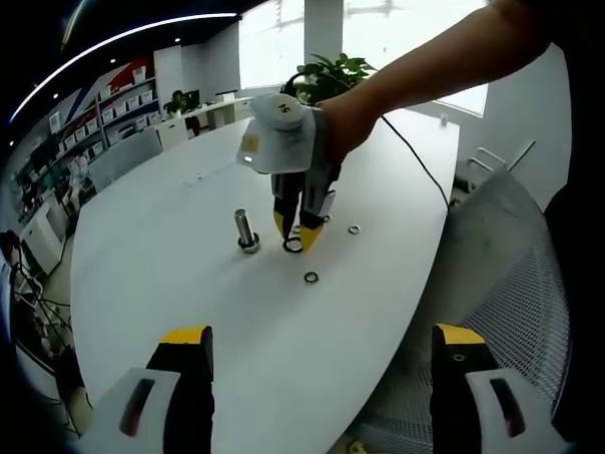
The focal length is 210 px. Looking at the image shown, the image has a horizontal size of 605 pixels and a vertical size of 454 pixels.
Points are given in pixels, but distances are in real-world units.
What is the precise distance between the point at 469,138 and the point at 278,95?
2449mm

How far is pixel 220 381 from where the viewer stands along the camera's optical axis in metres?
0.165

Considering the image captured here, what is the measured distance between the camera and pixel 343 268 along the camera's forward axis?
0.277 m

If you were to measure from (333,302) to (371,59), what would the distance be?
108.10 inches

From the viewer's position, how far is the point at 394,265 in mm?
274

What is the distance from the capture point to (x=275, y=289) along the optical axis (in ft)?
0.840

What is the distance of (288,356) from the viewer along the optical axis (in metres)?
0.189

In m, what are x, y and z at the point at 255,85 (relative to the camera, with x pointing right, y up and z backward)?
(-0.858, 2.500, -3.101)

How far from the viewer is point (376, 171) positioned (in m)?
0.503

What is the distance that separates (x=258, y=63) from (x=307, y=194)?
3861 millimetres

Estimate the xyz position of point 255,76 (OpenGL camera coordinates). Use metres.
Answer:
(-0.856, 2.638, -2.992)

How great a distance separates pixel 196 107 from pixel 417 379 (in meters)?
3.519

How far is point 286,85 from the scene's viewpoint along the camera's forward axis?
0.173 metres

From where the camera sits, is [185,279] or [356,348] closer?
[356,348]

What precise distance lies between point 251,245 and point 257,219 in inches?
3.01

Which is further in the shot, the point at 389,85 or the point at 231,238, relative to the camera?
the point at 231,238

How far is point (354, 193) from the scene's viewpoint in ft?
1.377

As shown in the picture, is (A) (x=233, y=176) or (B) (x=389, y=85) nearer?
(B) (x=389, y=85)

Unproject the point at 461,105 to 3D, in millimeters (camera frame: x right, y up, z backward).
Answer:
(1664, 1345, -1527)

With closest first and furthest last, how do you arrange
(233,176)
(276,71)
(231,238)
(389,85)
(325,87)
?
(389,85), (231,238), (233,176), (325,87), (276,71)

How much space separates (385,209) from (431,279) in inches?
6.34

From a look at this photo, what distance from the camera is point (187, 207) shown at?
1.376ft

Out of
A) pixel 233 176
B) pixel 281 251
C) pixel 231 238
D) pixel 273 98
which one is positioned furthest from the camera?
pixel 233 176
